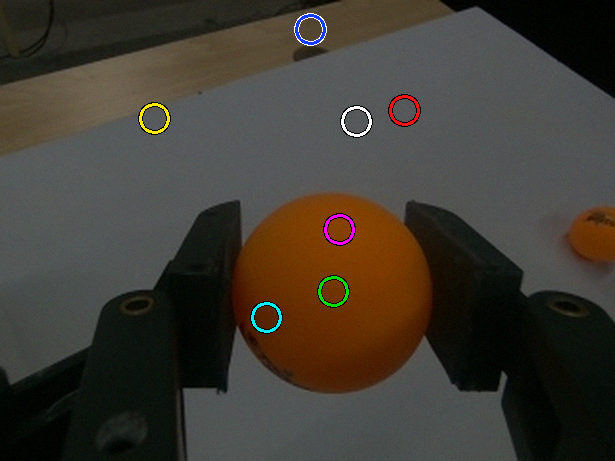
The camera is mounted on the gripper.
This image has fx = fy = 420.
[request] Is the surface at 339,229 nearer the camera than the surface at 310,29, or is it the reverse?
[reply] the surface at 339,229
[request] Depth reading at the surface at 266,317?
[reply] approximately 83 mm
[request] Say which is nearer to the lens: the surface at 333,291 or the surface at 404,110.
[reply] the surface at 333,291
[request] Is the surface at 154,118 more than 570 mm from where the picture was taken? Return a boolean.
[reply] false
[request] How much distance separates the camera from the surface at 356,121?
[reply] approximately 367 mm
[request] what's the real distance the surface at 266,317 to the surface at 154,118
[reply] approximately 286 mm
